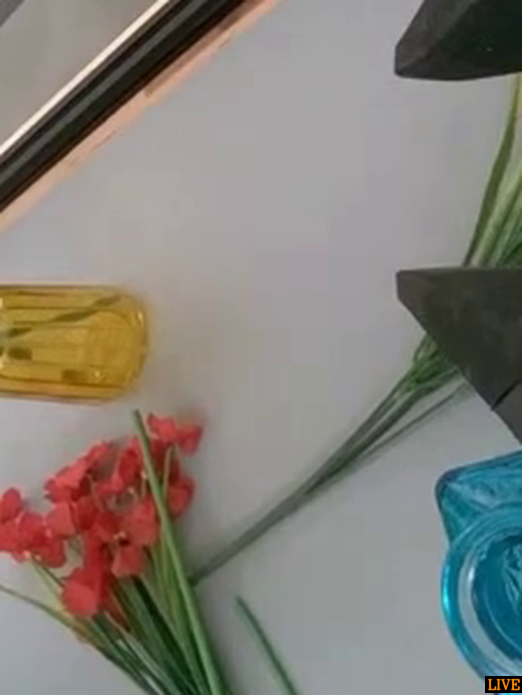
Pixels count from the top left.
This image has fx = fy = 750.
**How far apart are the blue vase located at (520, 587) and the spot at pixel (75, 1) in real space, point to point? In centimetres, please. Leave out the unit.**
216.7

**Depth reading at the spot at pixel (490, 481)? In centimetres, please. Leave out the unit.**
22.3

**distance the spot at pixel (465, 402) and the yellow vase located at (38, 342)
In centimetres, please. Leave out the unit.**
21.1

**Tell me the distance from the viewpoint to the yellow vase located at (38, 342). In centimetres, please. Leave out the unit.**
39.0

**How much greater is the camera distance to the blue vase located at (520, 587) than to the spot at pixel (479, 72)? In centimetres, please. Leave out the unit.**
9.1

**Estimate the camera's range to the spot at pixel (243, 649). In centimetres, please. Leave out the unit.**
39.0

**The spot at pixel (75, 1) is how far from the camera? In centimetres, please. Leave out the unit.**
201.0

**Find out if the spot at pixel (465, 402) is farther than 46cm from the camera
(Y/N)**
N.

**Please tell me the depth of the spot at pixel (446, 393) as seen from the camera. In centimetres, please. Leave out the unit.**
33.0

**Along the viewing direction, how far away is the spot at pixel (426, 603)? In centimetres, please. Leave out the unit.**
33.5

